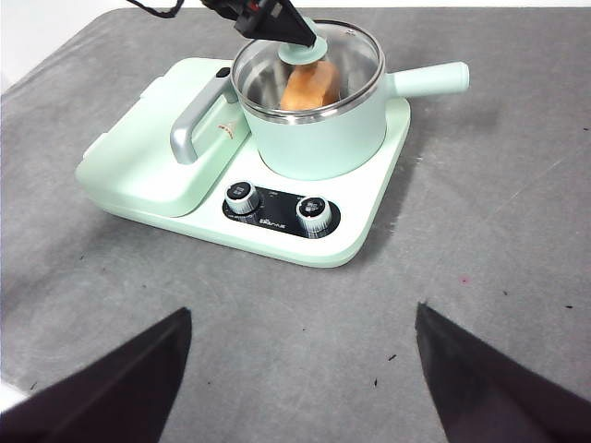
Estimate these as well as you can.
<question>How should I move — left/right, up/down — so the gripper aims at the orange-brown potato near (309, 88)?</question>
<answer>Move 0.7 cm to the right and 4.4 cm up to align with the orange-brown potato near (309, 88).</answer>
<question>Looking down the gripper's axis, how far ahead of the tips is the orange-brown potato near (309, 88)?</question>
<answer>Roughly 33.6 cm ahead of the tips.</answer>
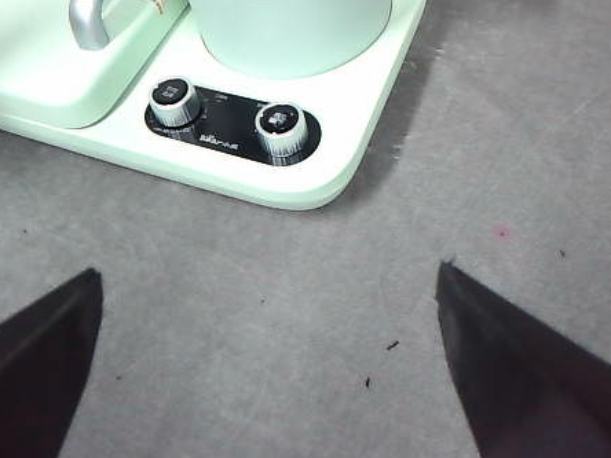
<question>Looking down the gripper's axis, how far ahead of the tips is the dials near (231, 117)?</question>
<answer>Roughly 30.8 cm ahead of the tips.</answer>
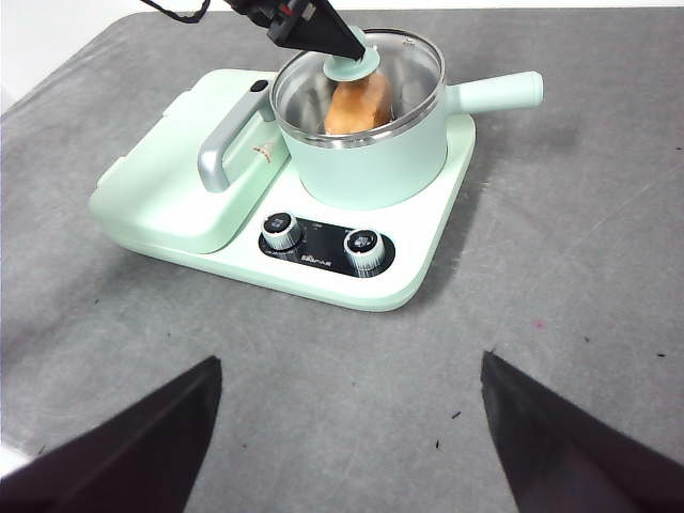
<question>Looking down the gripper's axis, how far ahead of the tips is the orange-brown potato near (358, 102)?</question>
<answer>Roughly 33.6 cm ahead of the tips.</answer>
